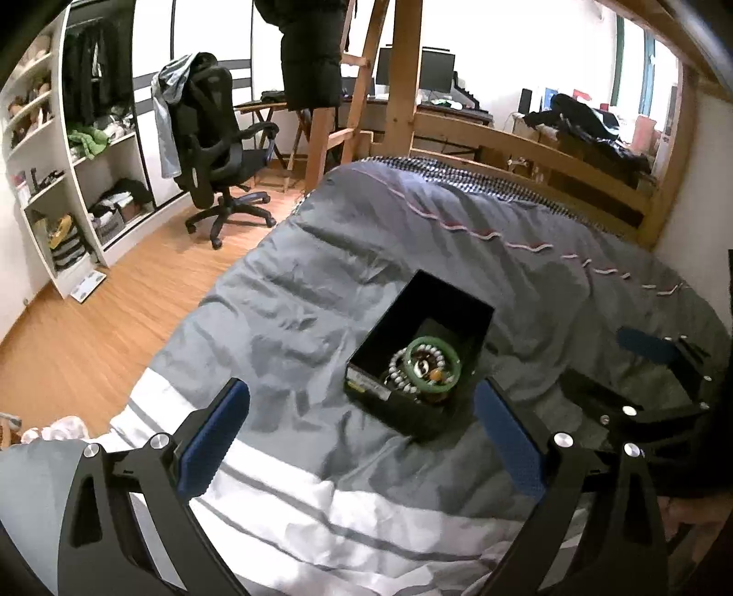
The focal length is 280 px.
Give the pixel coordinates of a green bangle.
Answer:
(454,367)

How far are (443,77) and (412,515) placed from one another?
2107 mm

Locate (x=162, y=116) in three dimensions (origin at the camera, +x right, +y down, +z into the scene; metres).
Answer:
(-0.892, -0.839, 0.796)

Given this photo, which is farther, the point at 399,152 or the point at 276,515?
the point at 399,152

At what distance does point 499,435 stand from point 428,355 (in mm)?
254

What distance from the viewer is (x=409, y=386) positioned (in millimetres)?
309

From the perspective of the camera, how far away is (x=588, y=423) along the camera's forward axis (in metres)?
0.269

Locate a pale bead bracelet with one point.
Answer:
[399, 378]

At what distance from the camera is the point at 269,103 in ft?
4.977

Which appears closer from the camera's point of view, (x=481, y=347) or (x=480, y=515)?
(x=480, y=515)

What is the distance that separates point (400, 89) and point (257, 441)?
1006 millimetres

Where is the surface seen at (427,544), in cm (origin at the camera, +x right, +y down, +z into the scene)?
(5.6, 21.0, 17.7)

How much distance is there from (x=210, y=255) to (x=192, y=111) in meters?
0.787

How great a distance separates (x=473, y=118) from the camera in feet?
4.386

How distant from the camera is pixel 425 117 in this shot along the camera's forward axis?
0.787m

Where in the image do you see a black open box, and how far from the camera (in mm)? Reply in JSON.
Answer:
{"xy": [390, 321], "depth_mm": 324}

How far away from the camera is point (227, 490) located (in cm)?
18.3

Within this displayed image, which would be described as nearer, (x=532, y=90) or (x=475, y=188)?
(x=475, y=188)

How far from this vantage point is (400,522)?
0.191m

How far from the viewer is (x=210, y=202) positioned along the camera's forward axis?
4.152ft

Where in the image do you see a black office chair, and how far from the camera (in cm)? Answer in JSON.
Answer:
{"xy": [216, 151], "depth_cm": 108.4}
